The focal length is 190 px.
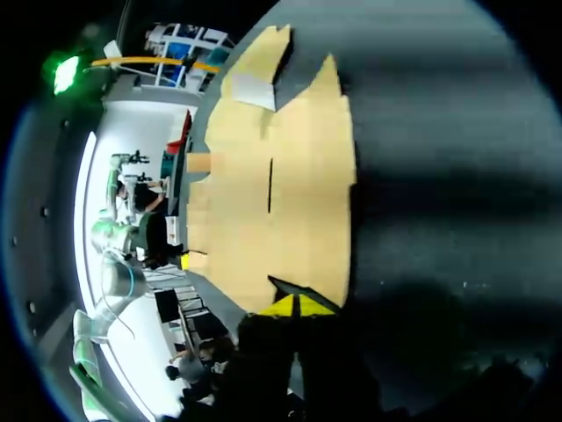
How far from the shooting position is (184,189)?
0.556 m

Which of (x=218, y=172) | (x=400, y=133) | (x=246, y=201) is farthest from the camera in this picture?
(x=218, y=172)

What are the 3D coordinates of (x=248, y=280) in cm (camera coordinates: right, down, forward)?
(-4.4, 5.4, 17.2)

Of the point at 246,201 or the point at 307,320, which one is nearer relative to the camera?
the point at 307,320

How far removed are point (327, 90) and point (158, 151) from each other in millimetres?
3502

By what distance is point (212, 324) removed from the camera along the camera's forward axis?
227.6cm

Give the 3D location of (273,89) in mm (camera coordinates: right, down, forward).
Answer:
(-20, -136, 147)

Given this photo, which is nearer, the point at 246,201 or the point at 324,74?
the point at 324,74

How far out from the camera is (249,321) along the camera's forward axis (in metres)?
0.068

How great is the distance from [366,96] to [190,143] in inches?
25.08

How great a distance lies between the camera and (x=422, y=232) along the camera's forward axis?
0.209 feet

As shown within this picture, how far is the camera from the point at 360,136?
85mm

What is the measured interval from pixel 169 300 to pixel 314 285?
81.94 inches

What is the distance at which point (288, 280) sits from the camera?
125 millimetres

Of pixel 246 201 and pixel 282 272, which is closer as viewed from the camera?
pixel 282 272

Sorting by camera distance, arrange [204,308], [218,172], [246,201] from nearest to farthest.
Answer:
[246,201], [218,172], [204,308]

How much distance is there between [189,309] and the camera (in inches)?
72.44

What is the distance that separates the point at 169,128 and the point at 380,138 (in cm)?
373.8

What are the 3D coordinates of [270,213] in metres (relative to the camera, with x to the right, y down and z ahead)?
(-0.019, -0.009, 0.144)

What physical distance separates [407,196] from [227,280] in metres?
0.214

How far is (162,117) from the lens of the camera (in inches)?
91.34

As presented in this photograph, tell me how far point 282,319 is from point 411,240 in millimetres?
65

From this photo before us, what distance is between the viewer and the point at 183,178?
62.3 cm
